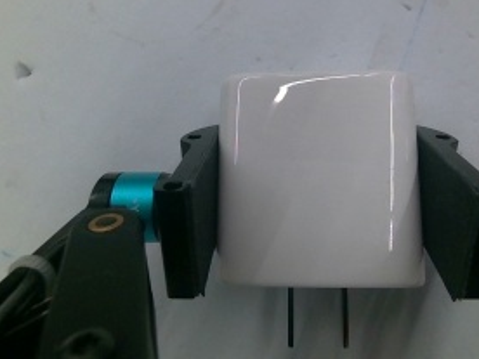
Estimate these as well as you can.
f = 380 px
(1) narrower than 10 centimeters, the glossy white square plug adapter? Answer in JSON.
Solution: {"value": true}
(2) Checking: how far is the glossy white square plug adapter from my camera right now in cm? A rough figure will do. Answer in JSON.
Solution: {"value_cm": 7}
